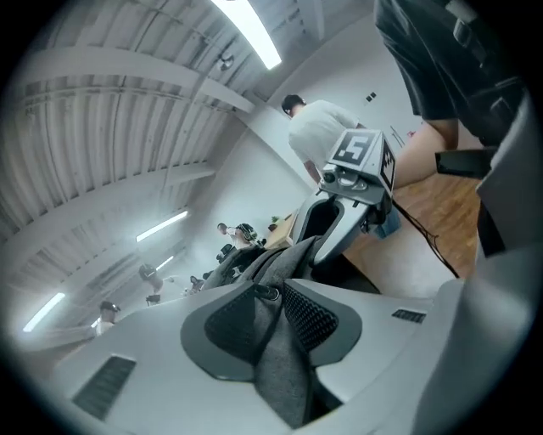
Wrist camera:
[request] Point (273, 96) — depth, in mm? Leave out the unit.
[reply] 1935
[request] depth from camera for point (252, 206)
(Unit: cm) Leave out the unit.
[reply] 304.1
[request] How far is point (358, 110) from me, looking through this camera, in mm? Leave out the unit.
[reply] 1715
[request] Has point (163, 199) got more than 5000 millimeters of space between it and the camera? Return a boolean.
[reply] false
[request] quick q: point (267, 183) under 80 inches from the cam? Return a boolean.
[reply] false
